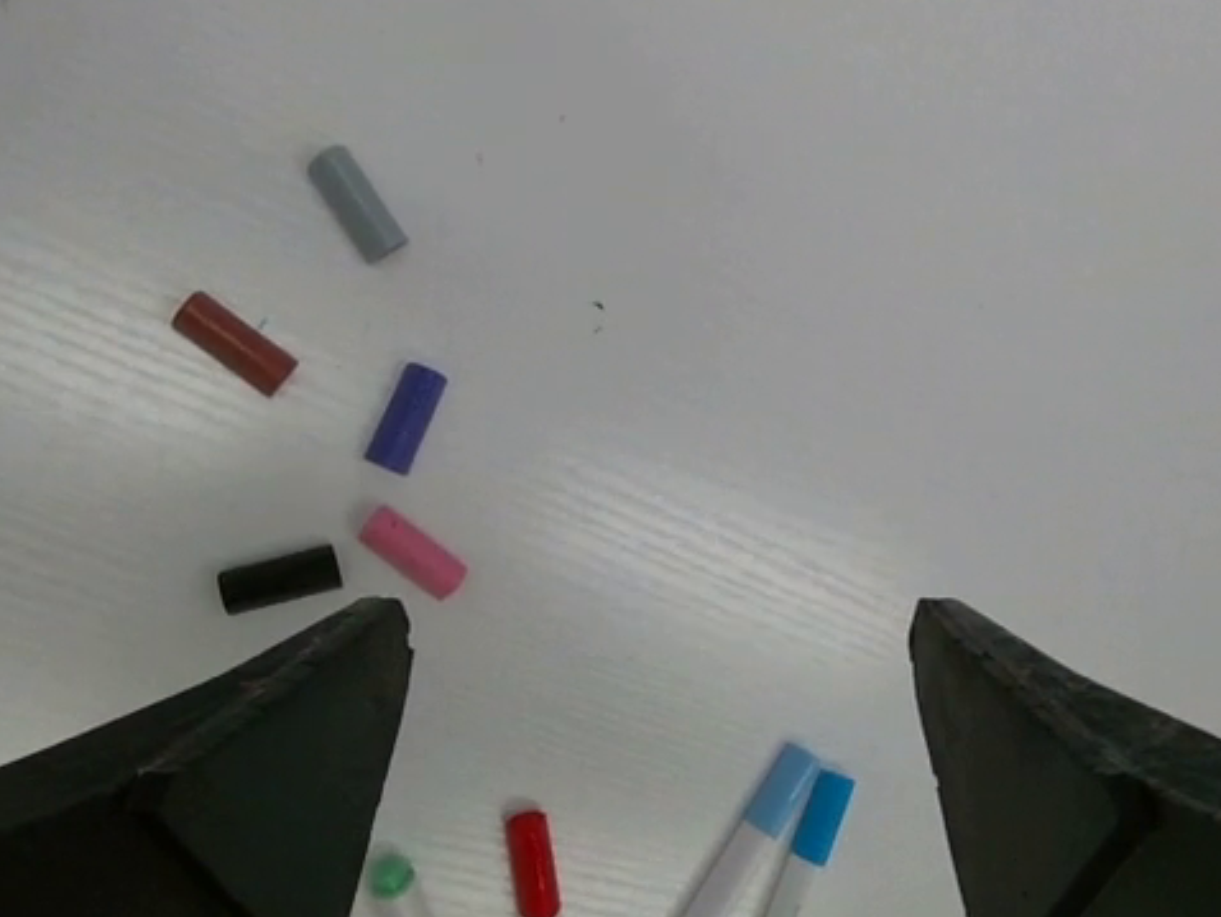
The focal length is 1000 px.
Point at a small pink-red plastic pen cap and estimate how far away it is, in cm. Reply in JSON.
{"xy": [392, 532], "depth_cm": 27.7}
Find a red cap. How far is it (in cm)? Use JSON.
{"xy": [527, 831], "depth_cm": 29.4}
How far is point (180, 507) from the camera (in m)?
0.259
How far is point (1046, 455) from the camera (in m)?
0.374
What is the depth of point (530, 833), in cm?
29.4
